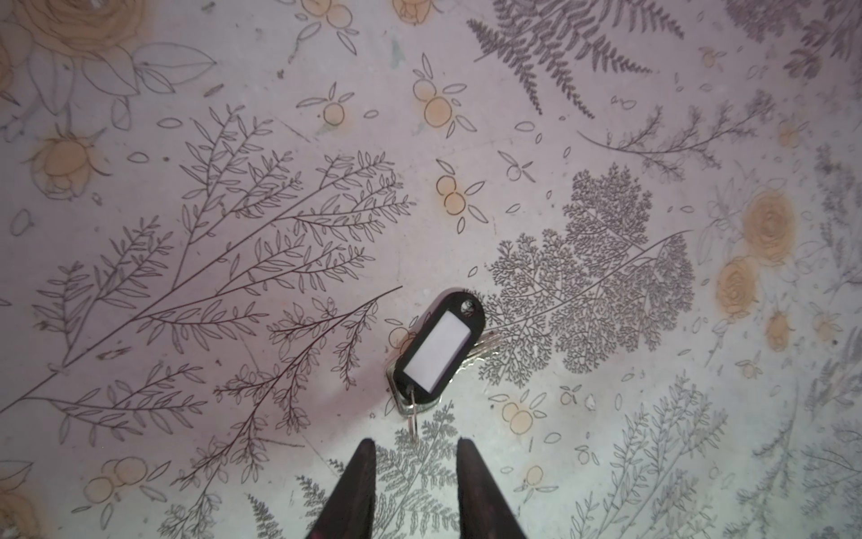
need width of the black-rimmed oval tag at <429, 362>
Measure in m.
0.022m

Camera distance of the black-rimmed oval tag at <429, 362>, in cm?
12.3cm

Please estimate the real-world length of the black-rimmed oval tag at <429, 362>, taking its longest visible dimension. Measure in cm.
4.9cm

